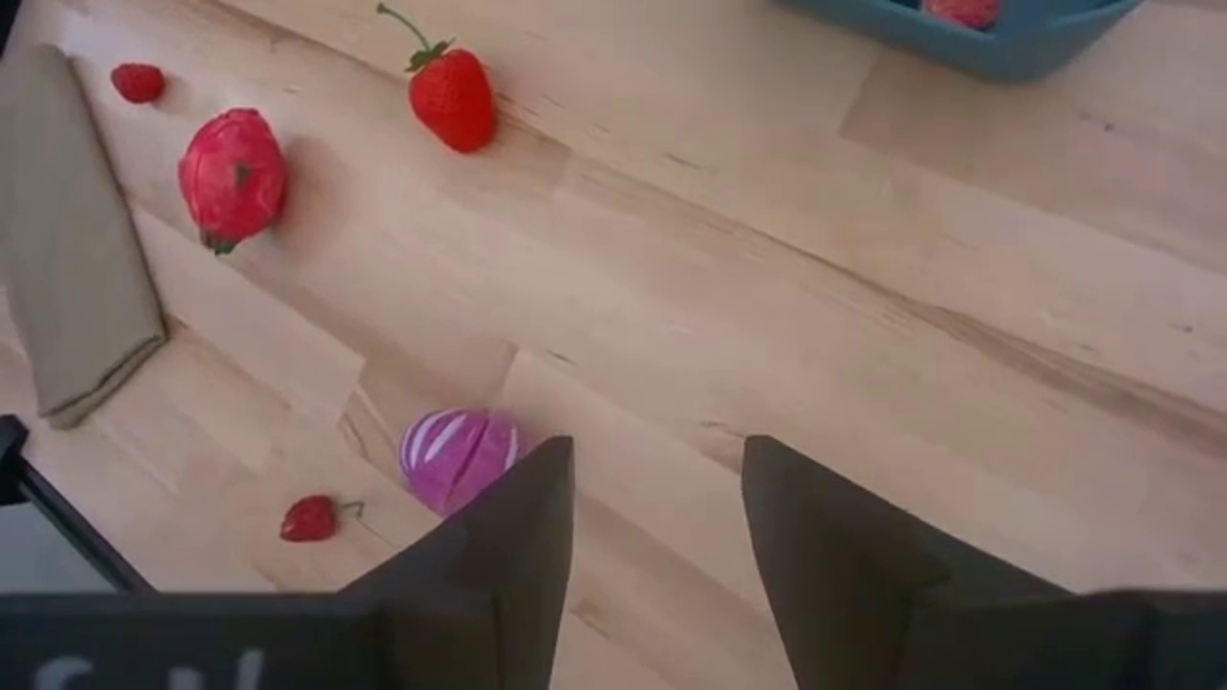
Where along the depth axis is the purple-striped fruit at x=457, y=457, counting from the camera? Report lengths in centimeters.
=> 25.0 centimeters, roughly.
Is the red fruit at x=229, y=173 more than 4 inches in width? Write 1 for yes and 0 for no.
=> 0
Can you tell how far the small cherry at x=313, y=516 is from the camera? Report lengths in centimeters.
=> Its depth is about 31.2 centimeters.
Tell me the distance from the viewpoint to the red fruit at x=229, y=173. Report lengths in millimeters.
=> I'd estimate 310 millimeters.
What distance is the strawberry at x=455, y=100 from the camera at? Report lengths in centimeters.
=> The strawberry at x=455, y=100 sits about 27.8 centimeters away.
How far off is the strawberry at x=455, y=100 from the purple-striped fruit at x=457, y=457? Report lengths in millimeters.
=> They're about 158 millimeters apart.
